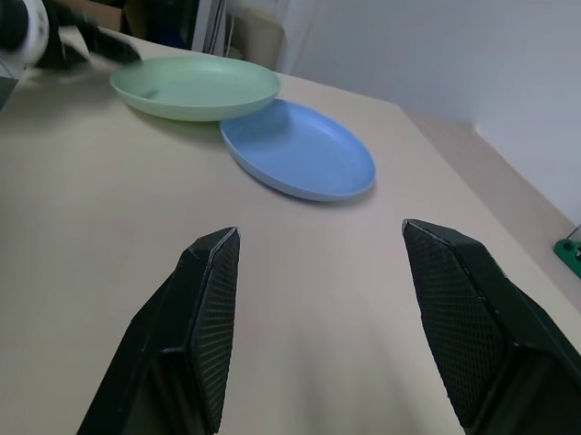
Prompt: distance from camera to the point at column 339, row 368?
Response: 0.238 m.

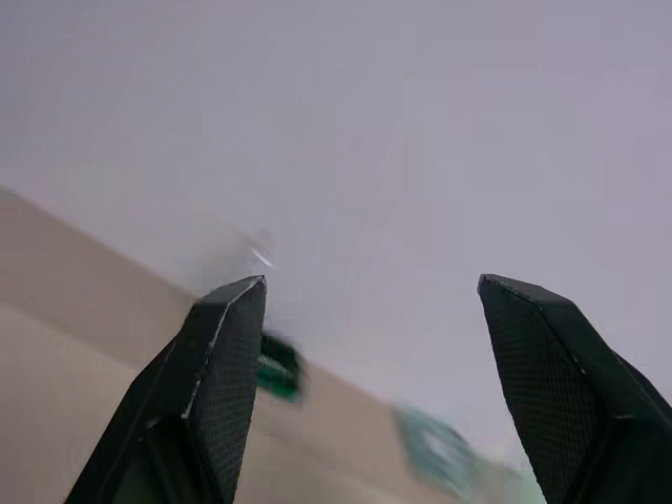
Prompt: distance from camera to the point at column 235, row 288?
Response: 0.092 m.

